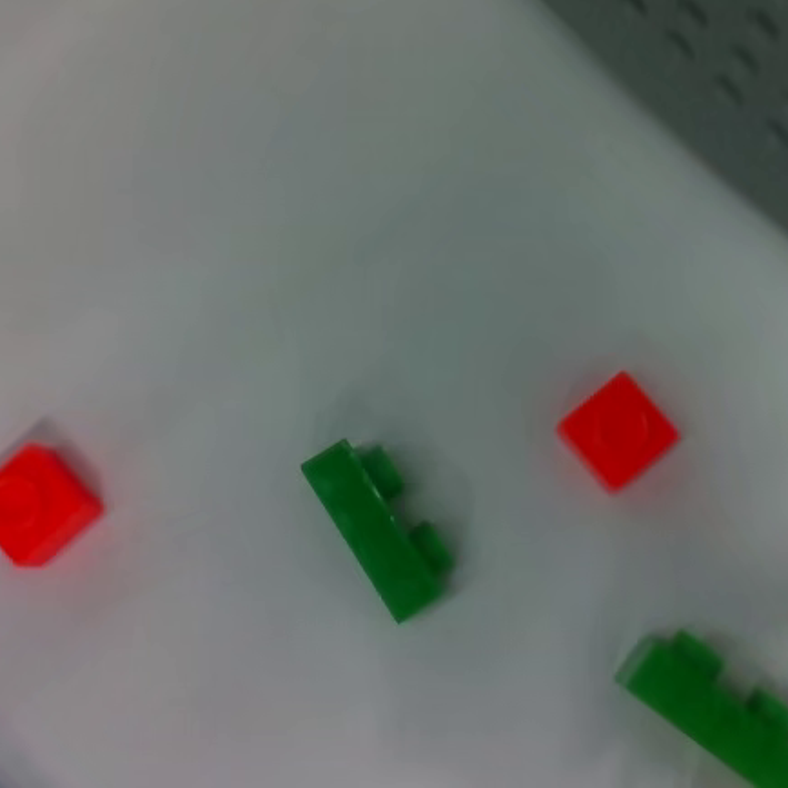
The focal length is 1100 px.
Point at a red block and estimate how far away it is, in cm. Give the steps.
Pixel: (33, 507)
Opposite edges: (0, 470), (66, 542)
Apparent size = sqrt((66 - 0)^2 + (542 - 470)^2) = 98 px
Real size ≈ 1.7 cm
Depth = focal length * real size / apparent size = 1100 * 1.7 / 98 = 19.1 cm
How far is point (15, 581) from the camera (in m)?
0.197
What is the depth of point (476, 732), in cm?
19.2
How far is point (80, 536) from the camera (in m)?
0.198
